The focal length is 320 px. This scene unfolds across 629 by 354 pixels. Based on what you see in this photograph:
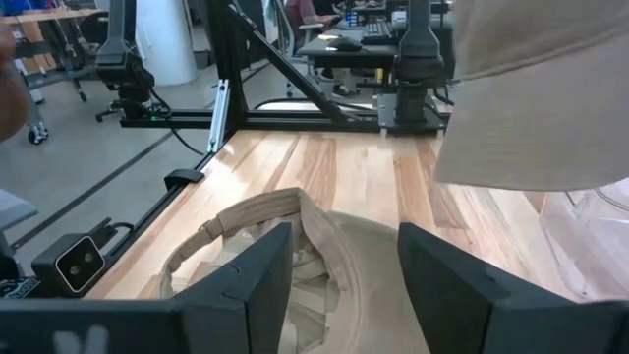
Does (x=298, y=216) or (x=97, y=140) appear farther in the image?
(x=97, y=140)

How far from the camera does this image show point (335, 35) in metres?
1.401

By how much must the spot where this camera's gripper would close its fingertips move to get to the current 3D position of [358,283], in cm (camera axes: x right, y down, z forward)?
(2.8, 7.6, 17.8)

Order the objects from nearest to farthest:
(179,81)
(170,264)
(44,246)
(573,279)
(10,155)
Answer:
(170,264) < (573,279) < (44,246) < (10,155) < (179,81)

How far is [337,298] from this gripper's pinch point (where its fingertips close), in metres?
0.205

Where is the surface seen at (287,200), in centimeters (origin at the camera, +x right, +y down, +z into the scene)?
(-3.1, 2.3, 35.0)

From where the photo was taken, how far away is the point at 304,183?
49.1 cm

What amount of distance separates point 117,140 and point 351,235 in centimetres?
313.1

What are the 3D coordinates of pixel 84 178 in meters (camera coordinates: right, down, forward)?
(-1.649, -0.004, 2.253)

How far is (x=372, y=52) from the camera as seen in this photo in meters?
1.086

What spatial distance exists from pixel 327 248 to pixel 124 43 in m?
0.623

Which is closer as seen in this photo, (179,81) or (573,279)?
(573,279)

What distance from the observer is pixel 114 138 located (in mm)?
2875

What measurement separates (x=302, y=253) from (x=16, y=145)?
12.047 ft

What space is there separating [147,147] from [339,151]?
8.379 ft

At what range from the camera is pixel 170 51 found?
156.06 inches

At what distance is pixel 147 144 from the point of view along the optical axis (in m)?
2.730

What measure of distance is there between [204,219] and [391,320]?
0.875 feet

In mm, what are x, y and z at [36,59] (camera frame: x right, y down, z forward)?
(-2911, -1248, 3303)

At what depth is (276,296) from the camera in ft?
0.263

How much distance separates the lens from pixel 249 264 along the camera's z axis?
0.244 ft

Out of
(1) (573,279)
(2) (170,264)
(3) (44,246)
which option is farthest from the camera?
(3) (44,246)

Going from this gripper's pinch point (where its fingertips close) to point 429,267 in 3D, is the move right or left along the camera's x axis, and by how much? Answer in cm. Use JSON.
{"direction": "right", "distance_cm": 1.9}

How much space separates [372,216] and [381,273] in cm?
13.1

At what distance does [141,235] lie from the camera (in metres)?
0.395

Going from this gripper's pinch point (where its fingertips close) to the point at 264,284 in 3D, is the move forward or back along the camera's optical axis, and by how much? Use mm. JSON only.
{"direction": "back", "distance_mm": 40}
